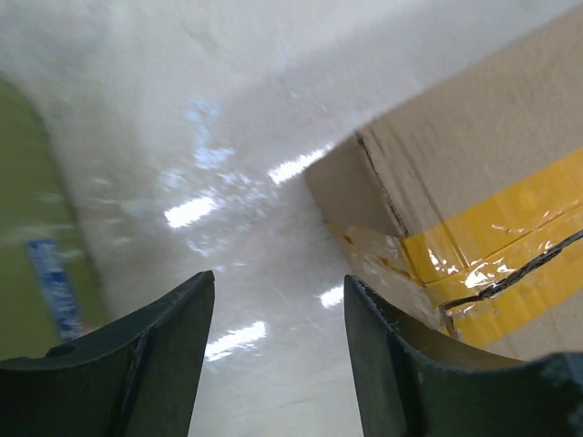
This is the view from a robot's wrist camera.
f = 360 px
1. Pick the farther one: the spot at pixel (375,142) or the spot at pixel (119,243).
spot at pixel (119,243)
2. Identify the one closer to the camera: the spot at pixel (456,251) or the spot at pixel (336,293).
spot at pixel (456,251)
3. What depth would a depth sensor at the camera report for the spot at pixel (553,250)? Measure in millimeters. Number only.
139
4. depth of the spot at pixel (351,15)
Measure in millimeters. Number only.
304
